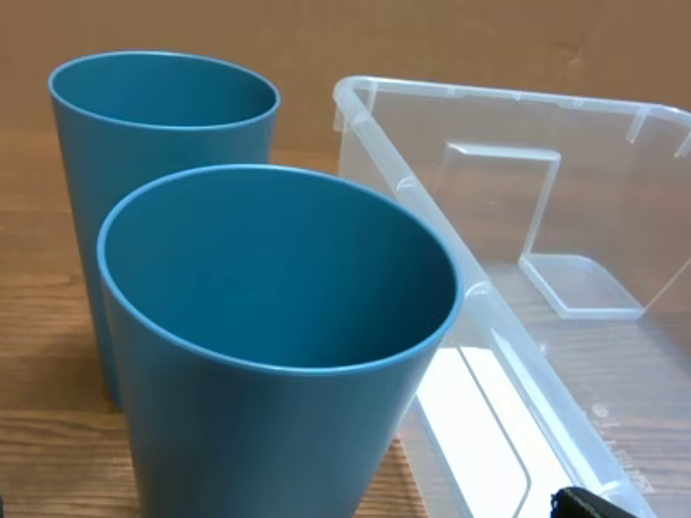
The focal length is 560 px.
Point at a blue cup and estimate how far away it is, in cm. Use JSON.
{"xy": [283, 284], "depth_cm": 19.9}
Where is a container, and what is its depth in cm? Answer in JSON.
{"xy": [625, 221], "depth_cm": 44.5}
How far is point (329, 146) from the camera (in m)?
0.61
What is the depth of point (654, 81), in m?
0.60
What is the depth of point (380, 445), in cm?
14.5
